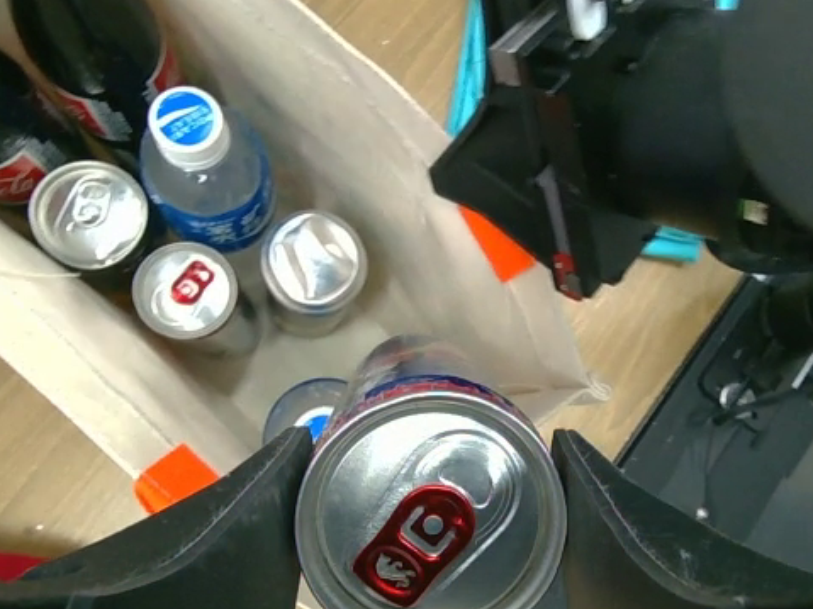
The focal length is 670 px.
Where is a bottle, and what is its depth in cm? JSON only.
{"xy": [87, 27], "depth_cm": 28.0}
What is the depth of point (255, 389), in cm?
47.4
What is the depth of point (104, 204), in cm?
33.1
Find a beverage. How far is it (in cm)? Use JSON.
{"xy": [313, 255], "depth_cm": 34.8}
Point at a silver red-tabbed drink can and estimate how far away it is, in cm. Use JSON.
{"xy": [433, 518], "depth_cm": 12.0}
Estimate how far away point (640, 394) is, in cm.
54.1
